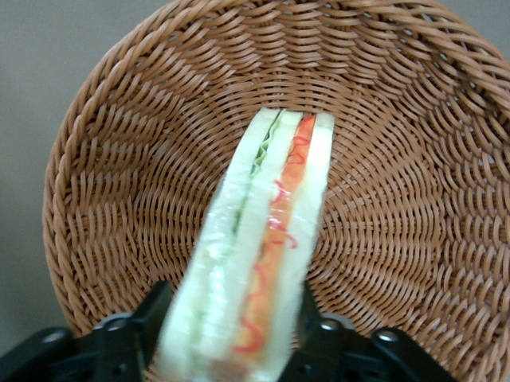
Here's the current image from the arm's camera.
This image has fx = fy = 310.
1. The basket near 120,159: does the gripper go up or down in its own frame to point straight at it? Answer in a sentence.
Move the gripper up.
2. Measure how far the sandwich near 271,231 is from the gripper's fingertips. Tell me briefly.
About 4.5 cm from the sandwich near 271,231.
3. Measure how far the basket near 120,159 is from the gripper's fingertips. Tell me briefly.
About 11.4 cm from the basket near 120,159.
